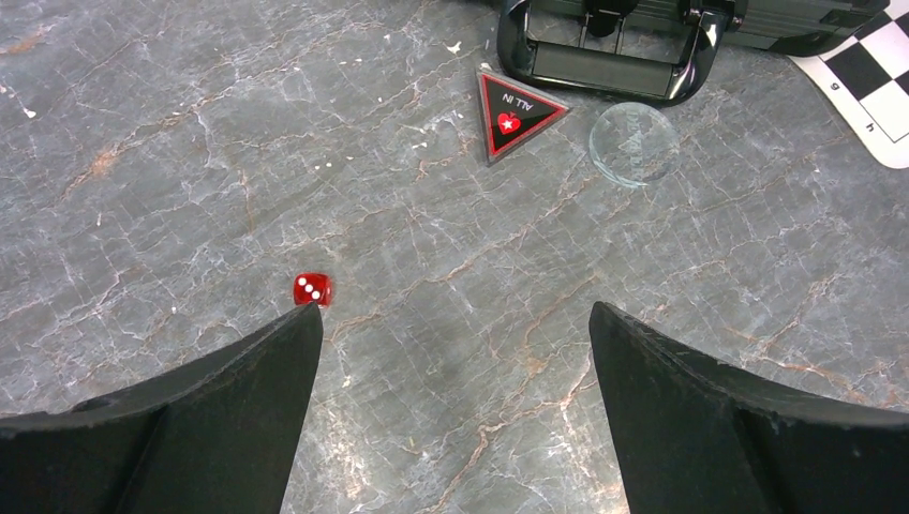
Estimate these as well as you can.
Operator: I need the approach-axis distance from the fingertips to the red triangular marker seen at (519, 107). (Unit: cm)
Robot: around 18.4 cm
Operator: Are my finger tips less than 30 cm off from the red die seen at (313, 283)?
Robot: yep
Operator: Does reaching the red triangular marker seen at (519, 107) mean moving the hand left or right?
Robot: right
